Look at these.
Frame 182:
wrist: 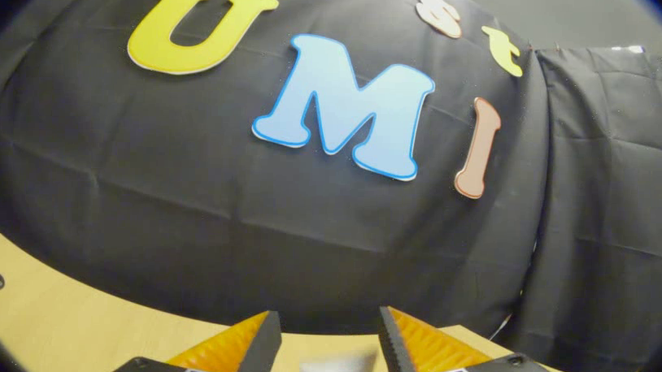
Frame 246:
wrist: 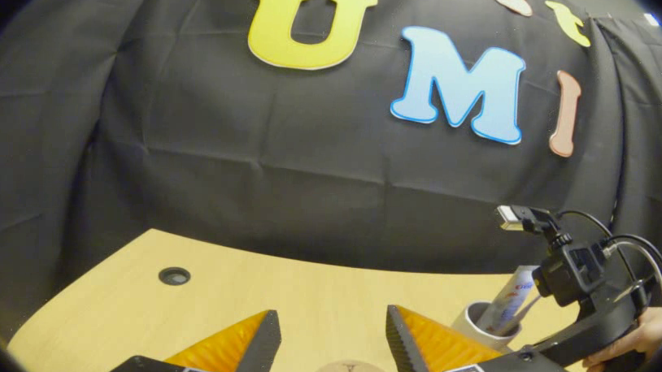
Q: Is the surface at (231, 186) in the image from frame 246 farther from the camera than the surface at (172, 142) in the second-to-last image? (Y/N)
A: Y
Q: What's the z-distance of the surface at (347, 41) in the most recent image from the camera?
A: roughly 61.6 centimeters
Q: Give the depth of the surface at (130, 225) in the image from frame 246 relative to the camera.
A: roughly 64.6 centimeters
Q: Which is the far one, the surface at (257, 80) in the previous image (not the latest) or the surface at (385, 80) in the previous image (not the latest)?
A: the surface at (385, 80) in the previous image (not the latest)
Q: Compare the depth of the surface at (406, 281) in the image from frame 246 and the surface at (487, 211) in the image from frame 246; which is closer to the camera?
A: the surface at (406, 281) in the image from frame 246
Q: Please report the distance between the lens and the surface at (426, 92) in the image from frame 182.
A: roughly 67.1 centimeters
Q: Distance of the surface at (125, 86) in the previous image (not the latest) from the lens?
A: roughly 41.0 centimeters
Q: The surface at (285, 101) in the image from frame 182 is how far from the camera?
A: roughly 55.8 centimeters
